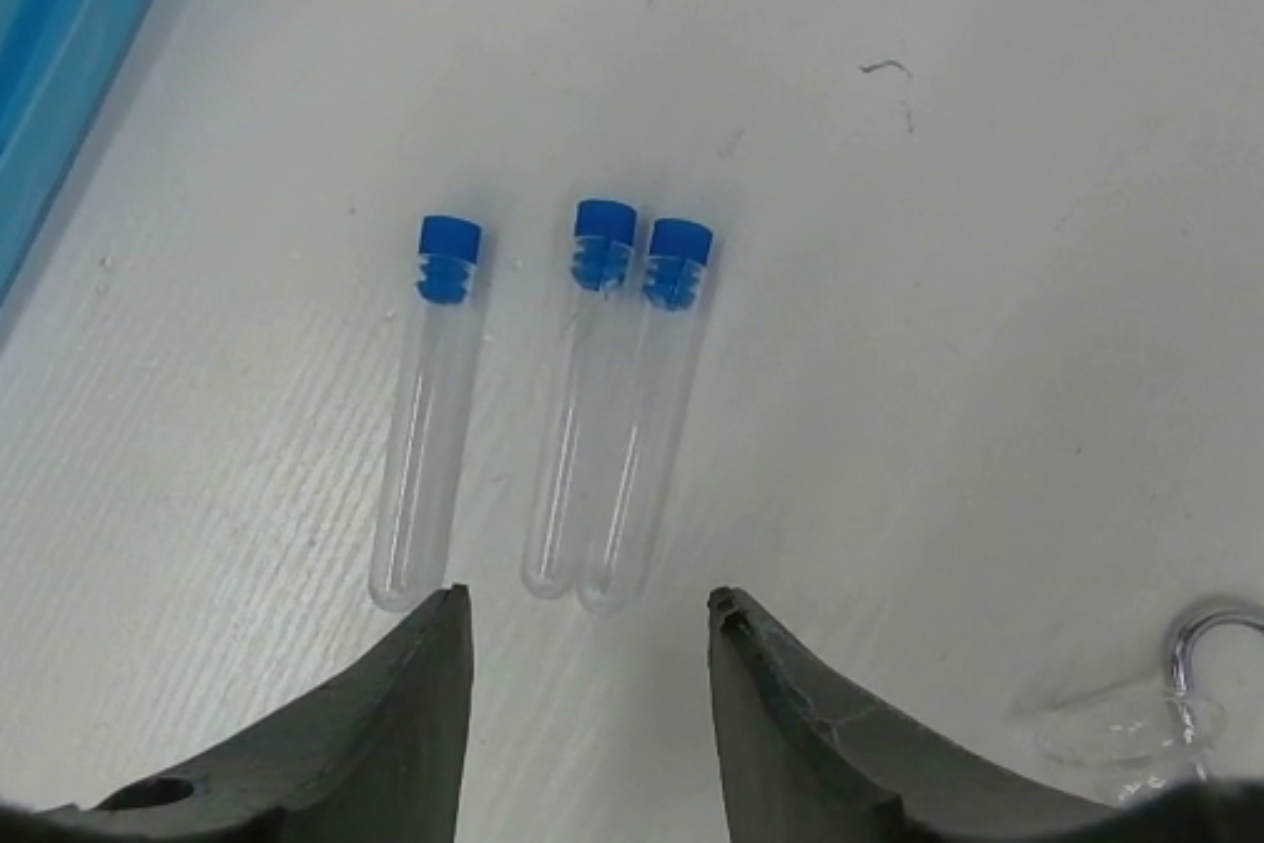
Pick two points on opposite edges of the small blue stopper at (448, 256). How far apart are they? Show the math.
True size ~ 1.8 cm
Opposite edges: (446, 305), (451, 217)
Size in the image = sqrt((451 - 446)**2 + (305 - 217)**2) = 88 px
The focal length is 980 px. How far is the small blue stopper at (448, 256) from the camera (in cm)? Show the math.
Depth = focal length * true size / size in the image = 980 * 1.8 / 88 = 20.0 cm
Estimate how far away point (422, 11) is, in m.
0.215
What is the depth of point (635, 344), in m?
0.212
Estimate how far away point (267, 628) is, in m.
0.216
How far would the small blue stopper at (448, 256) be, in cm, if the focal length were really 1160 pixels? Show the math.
Depth = focal length * true size / size in the image = 1160 * 1.8 / 88 = 23.7 cm
